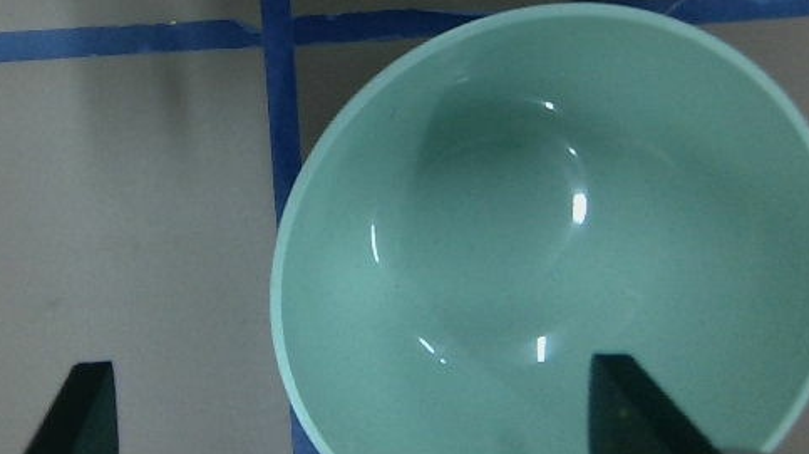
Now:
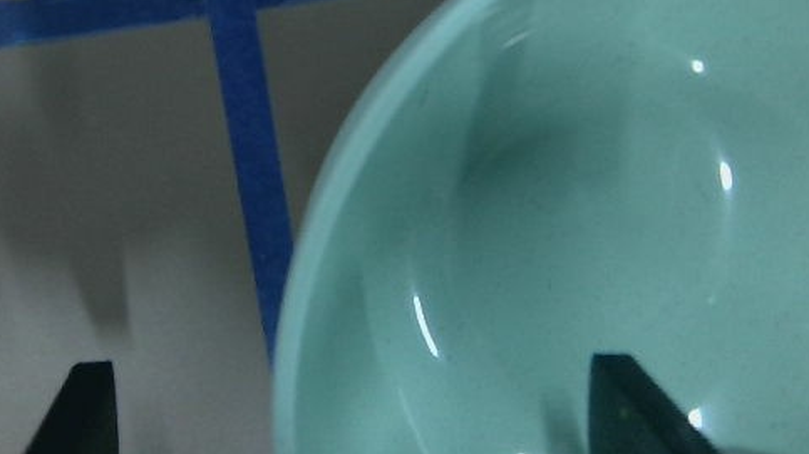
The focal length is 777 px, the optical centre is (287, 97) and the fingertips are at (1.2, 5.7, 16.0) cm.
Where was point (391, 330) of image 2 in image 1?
[357, 259]
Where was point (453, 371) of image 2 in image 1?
[397, 293]
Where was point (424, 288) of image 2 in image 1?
[384, 238]
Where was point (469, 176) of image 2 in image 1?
[420, 167]
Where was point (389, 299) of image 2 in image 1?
[359, 239]
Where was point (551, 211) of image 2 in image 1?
[474, 198]
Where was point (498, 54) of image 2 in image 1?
[444, 91]
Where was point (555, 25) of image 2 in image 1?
[484, 76]
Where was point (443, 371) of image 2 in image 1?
[390, 291]
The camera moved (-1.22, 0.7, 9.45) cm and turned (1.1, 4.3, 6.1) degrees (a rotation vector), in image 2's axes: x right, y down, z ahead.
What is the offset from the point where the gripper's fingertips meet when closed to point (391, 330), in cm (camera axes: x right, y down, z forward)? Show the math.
In image 1: (357, 259)
Lens distortion: small
With the camera's turn undone = (357, 259) rotated by (-1.1, -4.3, -6.1) degrees = (316, 269)
Shift in x = 316 − 391 = -75 px
Pixels from centre = 316 − 287 = 29 px
Depth = (focal length × move right − pixels from centre × move ahead) ÷ shift = (777 × (-1.22) − 29 × 9.45) ÷ (-75) = (-947.94 − 274.05) ÷ (-75) = -1221.99 ÷ (-75) = 16.3 cm
Right of the camera = (x − centre x) × depth ÷ focal length = (391 − 287) × 16.3 ÷ 777 = 2.2 cm
Down from the camera = (y − centre y) × depth ÷ focal length = (330 − 97) × 16.3 ÷ 777 = 4.9 cm
From the fingertips = (right, down, depth) − fingertips = (2.2, 4.9, 16.3) − (1.2, 5.7, 16.0) = (1.0, -0.8, 0.3) cm
Between the fingers? yes
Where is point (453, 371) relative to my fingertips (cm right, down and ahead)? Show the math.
In image 1: (397, 293)
Lens distortion: small
With the camera's turn undone = (397, 293) rotated by (-1.1, -4.3, -6.1) degrees = (359, 297)
Shift in x = 359 − 453 = -94 px
Pixels from centre = 359 − 287 = 72 px
Depth = (focal length × move right − pixels from centre × move ahead) ÷ shift = (777 × (-1.22) − 72 × 9.45) ÷ (-94) = (-947.94 − 680.4) ÷ (-94) = -1628.34 ÷ (-94) = 17.3 cm
Right of the camera = (x − centre x) × depth ÷ focal length = (453 − 287) × 17.3 ÷ 777 = 3.7 cm
Down from the camera = (y − centre y) × depth ÷ focal length = (371 − 97) × 17.3 ÷ 777 = 6.1 cm
From the fingertips = (right, down, depth) − fingertips = (3.7, 6.1, 17.3) − (1.2, 5.7, 16.0) = (2.5, 0.4, 1.3) cm
Between the fingers? maybe
